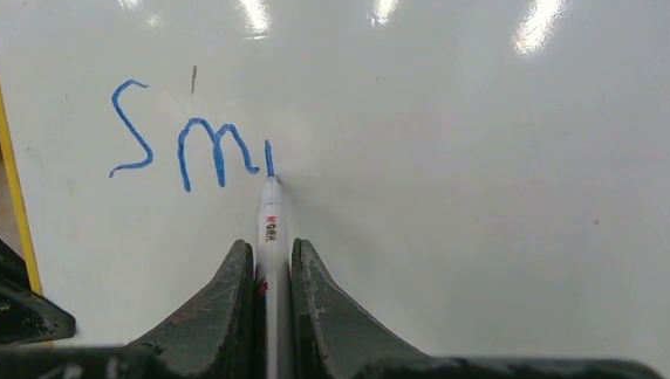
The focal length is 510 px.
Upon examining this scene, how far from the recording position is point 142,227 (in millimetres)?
231

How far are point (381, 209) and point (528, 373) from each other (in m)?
0.17

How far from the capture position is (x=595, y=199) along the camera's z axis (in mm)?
182

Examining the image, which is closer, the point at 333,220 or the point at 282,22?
the point at 282,22

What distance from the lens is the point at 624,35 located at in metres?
0.16

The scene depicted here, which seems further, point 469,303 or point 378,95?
point 469,303

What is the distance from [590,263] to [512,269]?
0.03 m

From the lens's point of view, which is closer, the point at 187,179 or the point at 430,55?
the point at 430,55

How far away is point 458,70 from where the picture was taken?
0.17 m

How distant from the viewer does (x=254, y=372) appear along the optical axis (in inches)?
3.57

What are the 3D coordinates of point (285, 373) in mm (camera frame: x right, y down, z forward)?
(-9, 32, 89)

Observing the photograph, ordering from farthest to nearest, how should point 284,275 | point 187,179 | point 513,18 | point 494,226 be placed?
point 187,179
point 494,226
point 513,18
point 284,275

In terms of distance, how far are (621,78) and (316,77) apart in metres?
0.10

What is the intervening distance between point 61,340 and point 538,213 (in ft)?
0.83

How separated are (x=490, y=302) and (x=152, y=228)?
0.493 feet

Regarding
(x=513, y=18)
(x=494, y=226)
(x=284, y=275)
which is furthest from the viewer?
(x=494, y=226)

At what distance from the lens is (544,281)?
19.8 cm

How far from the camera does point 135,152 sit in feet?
0.71

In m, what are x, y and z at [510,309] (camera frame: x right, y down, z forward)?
(0.068, 0.047, 0.206)

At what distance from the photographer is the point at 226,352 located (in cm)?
7.5

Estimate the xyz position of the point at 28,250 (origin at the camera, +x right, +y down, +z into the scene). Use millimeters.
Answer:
(-161, 32, 253)

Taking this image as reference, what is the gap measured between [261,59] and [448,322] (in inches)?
5.14

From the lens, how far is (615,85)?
167 millimetres
